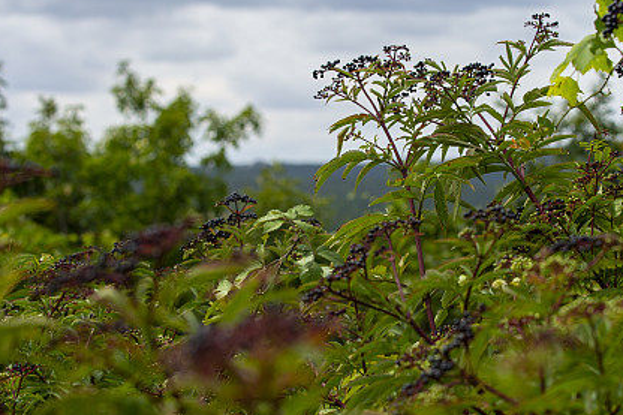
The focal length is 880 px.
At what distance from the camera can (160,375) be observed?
2.21 m

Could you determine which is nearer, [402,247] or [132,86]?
[402,247]

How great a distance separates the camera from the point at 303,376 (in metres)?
2.02

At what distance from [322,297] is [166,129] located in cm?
3549

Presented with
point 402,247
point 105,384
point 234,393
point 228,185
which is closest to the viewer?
point 234,393

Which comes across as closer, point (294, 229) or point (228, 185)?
point (294, 229)

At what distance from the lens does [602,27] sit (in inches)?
107

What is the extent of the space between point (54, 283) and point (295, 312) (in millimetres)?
766

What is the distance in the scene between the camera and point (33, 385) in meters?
3.13

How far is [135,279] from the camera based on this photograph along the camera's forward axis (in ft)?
6.94

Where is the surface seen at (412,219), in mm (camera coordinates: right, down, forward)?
(327, 38, 2816)

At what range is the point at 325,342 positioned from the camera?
255cm

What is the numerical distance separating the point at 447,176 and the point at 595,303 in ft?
4.39

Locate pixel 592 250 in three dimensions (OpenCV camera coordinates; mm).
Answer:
(838, 130, 2579)

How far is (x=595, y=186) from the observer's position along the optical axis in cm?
315

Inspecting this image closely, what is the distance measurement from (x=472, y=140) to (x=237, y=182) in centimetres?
3987

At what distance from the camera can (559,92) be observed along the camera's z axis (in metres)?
3.35

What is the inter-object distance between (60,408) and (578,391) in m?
1.00

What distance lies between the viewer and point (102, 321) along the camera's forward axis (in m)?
2.94

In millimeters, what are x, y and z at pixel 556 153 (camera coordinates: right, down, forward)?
(972, -213, 3419)

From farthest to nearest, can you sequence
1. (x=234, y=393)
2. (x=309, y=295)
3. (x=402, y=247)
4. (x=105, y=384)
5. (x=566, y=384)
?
(x=402, y=247) > (x=105, y=384) > (x=309, y=295) > (x=566, y=384) > (x=234, y=393)

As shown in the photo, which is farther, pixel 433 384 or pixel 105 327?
pixel 105 327

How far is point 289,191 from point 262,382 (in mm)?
33902
